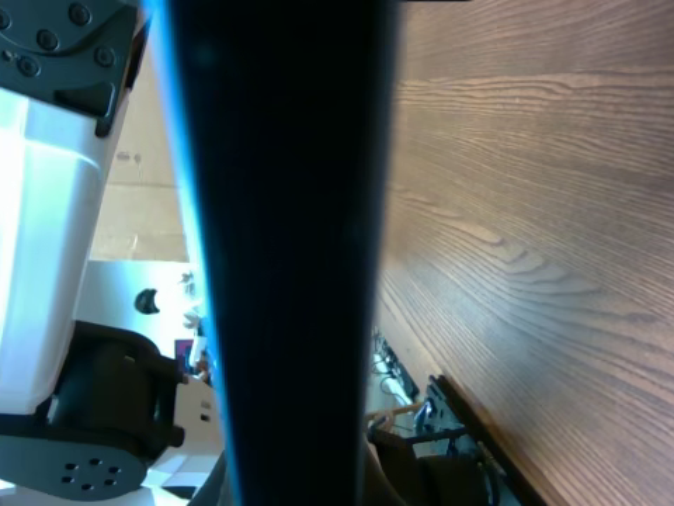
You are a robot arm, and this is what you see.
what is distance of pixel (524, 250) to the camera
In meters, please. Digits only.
0.456
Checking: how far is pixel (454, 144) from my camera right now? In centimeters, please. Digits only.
59.2
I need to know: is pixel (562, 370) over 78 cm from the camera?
no
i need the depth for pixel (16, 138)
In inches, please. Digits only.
8.0
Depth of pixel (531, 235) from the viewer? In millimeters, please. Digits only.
445
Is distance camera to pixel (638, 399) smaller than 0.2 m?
no
